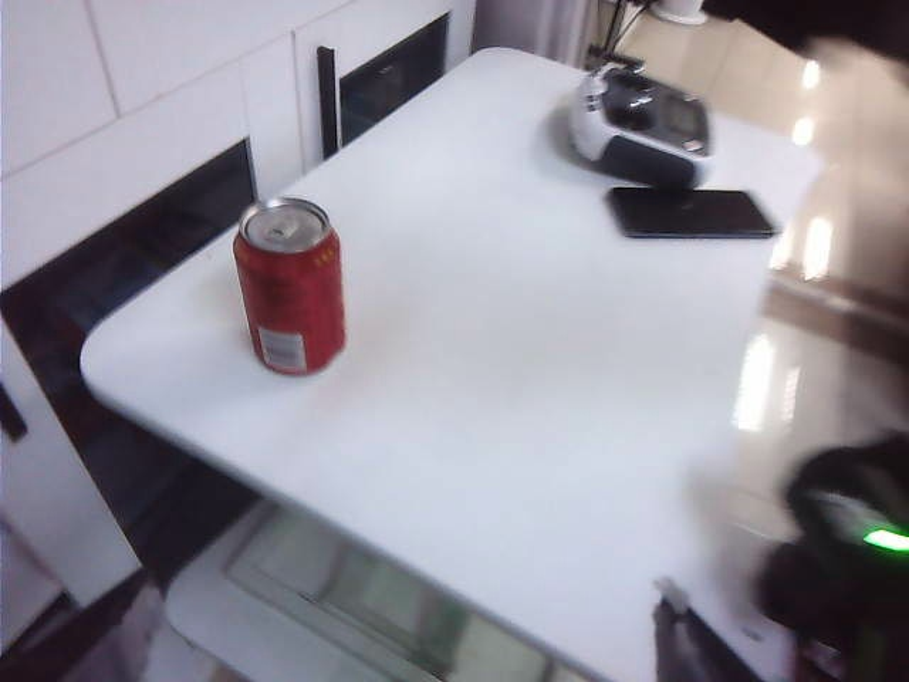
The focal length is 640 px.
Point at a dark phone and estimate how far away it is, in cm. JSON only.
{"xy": [690, 212], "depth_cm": 63.6}
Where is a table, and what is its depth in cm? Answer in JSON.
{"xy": [539, 384], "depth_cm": 47.5}
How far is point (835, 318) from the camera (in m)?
1.772
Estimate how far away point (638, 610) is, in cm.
36.9
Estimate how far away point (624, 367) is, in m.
0.497
